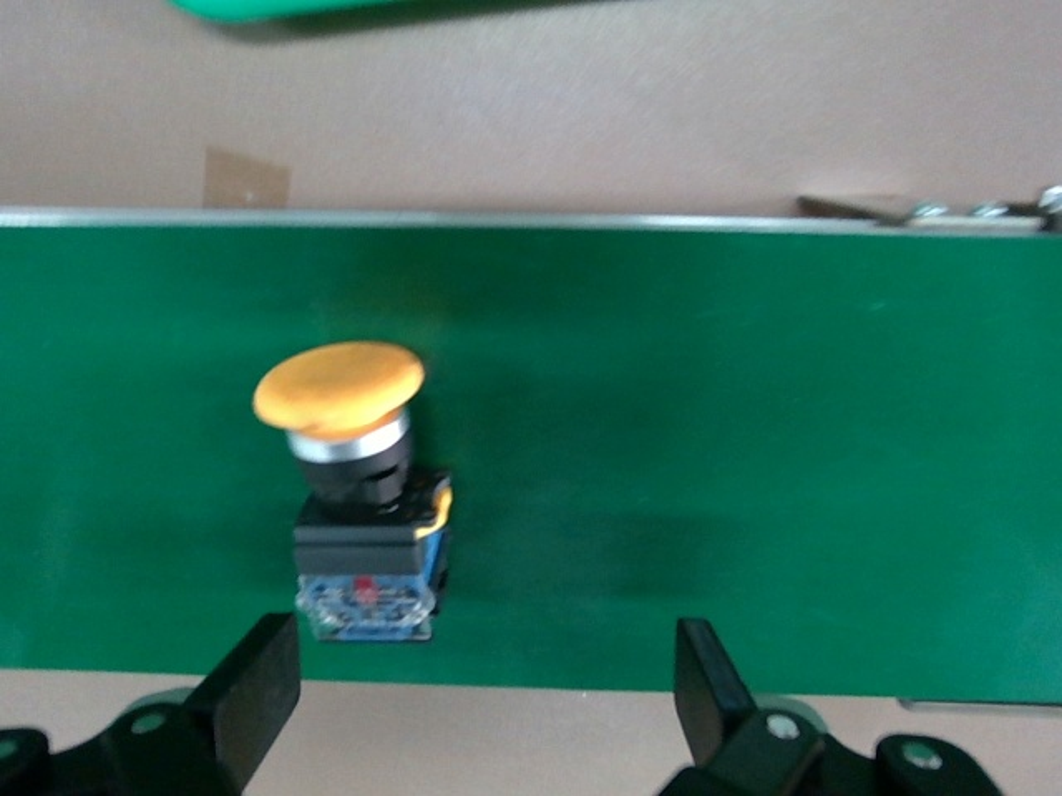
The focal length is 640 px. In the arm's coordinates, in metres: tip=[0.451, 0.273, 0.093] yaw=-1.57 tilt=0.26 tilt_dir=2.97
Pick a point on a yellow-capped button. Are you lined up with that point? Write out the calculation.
Yellow-capped button: pixel (337, 390)
Where the gripper would land: (501, 566)
Error right in the image ≈ -0.034 m
Error up in the image ≈ 0.064 m
Image right, in the arm's axes = (cos(yaw), sin(yaw)) = (cos(-1.57), sin(-1.57)) = (0.001, -1.000)
Image up, in the arm's axes = (-sin(yaw), cos(yaw)) = (1.000, 0.001)
Move = error right × image right + error up × image up = -0.034 × (0.001, -1.000) + 0.064 × (1.000, 0.001) = (0.064, 0.034) m
Goal = tip + move = (0.451, 0.273) + (0.064, 0.034) = (0.515, 0.307) m
Length of the move = √(0.064² + 0.034²) = 0.072 m
Lined up (within 0.02 m)? 0.072 ≥ 0.02, so no
